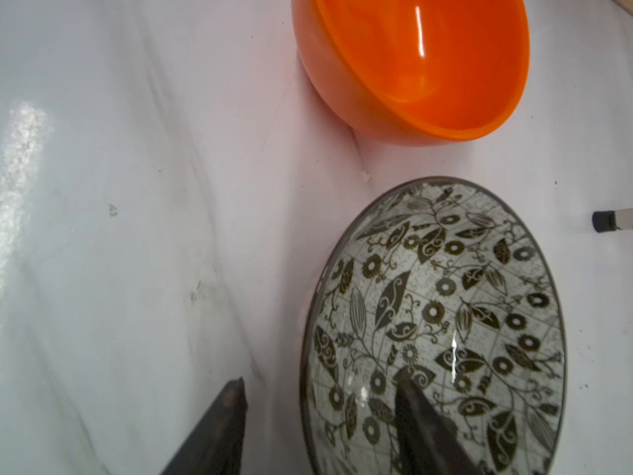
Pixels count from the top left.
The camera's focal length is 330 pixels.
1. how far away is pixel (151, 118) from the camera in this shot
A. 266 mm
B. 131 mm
B. 131 mm
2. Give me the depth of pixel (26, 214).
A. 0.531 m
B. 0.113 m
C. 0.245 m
B. 0.113 m
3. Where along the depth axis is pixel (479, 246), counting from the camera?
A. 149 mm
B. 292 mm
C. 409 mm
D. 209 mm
A. 149 mm
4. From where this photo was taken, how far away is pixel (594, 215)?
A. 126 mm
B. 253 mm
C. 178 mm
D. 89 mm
B. 253 mm
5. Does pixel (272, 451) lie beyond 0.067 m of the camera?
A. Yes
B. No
A. Yes
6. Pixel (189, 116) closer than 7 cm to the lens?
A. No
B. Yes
A. No
